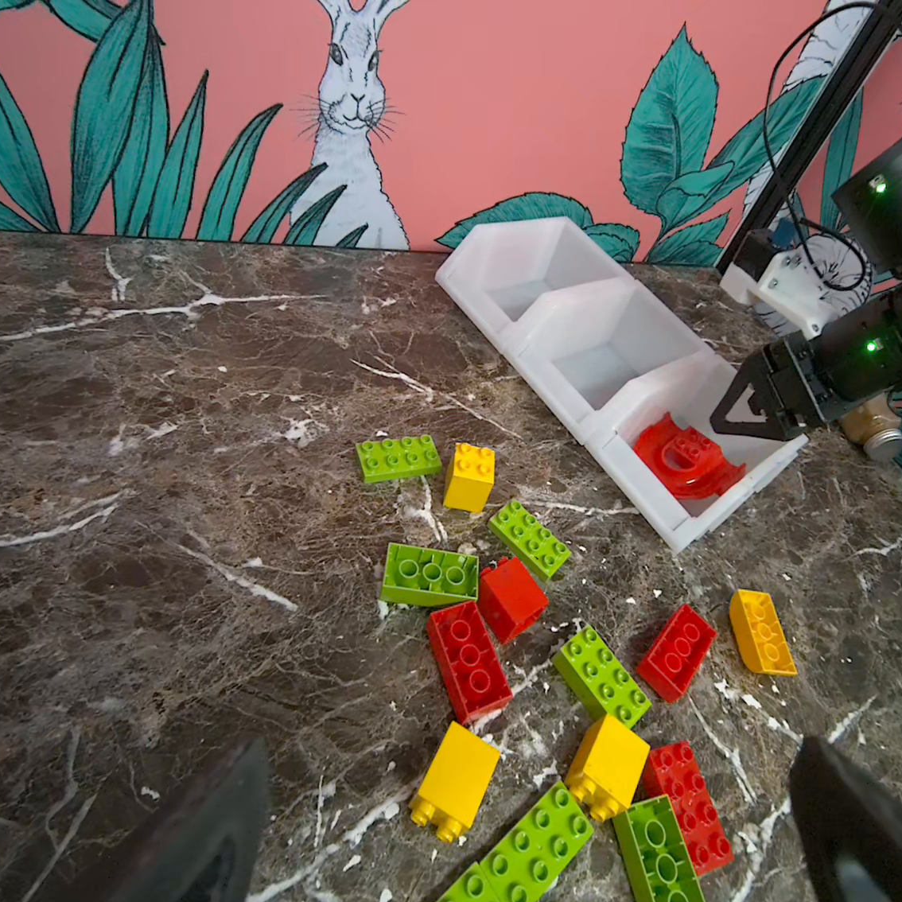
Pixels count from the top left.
**Question:** What gripper opening do I need for the yellow lego @ (456, 783)?
[a] 1.9 centimeters [b] 5.3 centimeters [c] 3.2 centimeters [d] 1.2 centimeters
**Answer:** c

**Question:** Distance from the yellow lego @ (456, 783) to the green brick @ (662, 880)?
[a] 56.3 centimeters [b] 118.5 centimeters [c] 12.7 centimeters [d] 26.7 centimeters
**Answer:** c

**Question:** I'd like to know the width of the yellow brick @ (610, 760).
[a] 3.9 centimeters [b] 6.7 centimeters
**Answer:** a

